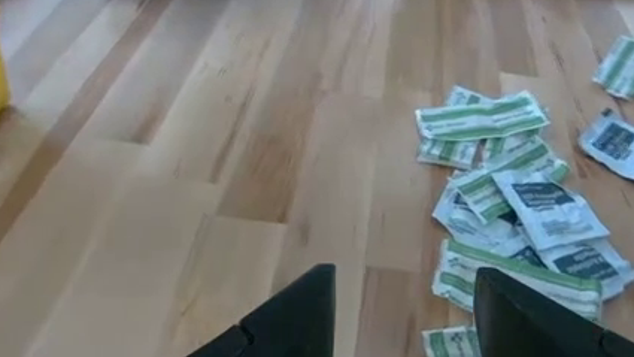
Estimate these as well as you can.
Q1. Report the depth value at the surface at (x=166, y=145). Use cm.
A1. 30.1 cm

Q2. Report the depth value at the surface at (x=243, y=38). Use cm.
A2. 38.6 cm

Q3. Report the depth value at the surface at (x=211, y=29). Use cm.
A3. 39.1 cm

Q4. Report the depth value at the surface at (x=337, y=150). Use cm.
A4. 30.4 cm

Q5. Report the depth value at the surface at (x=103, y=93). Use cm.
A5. 33.3 cm

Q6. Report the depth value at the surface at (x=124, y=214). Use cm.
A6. 26.5 cm

